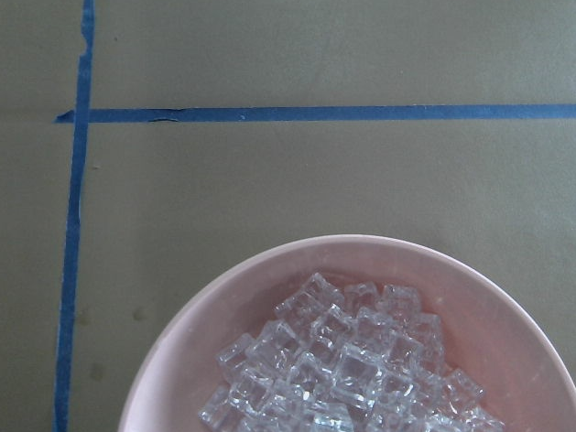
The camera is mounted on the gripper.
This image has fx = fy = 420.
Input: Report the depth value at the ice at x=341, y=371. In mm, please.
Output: Depth: 232 mm.
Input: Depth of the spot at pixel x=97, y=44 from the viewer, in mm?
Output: 307 mm or so.
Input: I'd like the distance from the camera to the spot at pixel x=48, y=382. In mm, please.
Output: It's 278 mm away.
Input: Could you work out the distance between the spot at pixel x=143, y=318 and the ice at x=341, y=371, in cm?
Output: Straight line: 13.7 cm.
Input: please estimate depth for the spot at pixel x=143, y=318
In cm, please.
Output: It's roughly 28.3 cm from the lens.
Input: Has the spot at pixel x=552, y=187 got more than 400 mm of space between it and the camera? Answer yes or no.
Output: No
